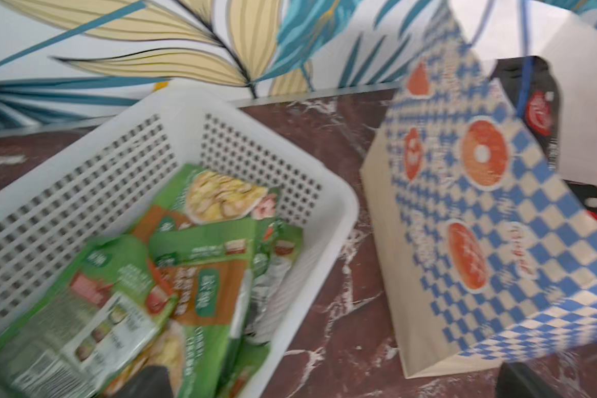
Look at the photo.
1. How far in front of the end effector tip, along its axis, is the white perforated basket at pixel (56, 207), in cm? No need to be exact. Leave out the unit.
22
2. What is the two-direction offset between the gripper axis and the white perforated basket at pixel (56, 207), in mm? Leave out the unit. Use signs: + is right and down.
-263, 80
